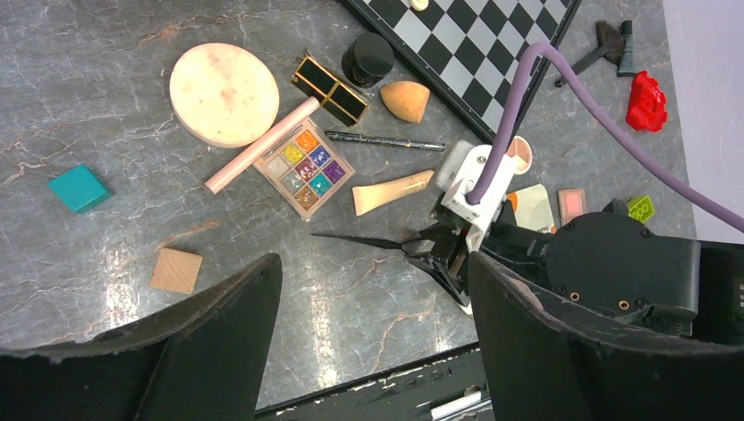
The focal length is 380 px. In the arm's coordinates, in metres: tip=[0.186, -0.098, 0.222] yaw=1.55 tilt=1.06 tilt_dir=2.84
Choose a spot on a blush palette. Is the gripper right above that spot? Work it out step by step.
Blush palette: pixel (303, 166)
Where the gripper would land: (269, 258)
Gap right in the image ≈ 0.027 m
Gap up in the image ≈ 0.086 m
Image right, in the arm's axes = (cos(yaw), sin(yaw)) = (cos(1.55), sin(1.55)) = (0.021, 1.000)
Image up, in the arm's axes = (-sin(yaw), cos(yaw)) = (-1.000, 0.021)
Move = gap right × image right + gap up × image up = 0.027 × (0.021, 1.000) + 0.086 × (-1.000, 0.021) = (-0.085, 0.029) m
New position = tip + move = (0.186, -0.098) + (-0.085, 0.029) = (0.101, -0.069) m
Length of the move = √((-0.085)² + 0.029²) = 0.090 m
Lined up (within 0.02 m)? 0.090 ≥ 0.02, so no
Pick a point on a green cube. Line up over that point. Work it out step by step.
Green cube: pixel (78, 189)
Where the gripper would land: (269, 258)
Gap right in the image ≈ -0.138 m
Gap up in the image ≈ 0.049 m
Image right, in the arm's axes = (cos(yaw), sin(yaw)) = (cos(1.55), sin(1.55)) = (0.021, 1.000)
Image up, in the arm's axes = (-sin(yaw), cos(yaw)) = (-1.000, 0.021)
Move = gap right × image right + gap up × image up = -0.138 × (0.021, 1.000) + 0.049 × (-1.000, 0.021) = (-0.052, -0.137) m
New position = tip + move = (0.186, -0.098) + (-0.052, -0.137) = (0.134, -0.235) m
Length of the move = √((-0.052)² + (-0.137)²) = 0.147 m
Lined up before moving (within 0.02 m)? 0.147 ≥ 0.02, so no
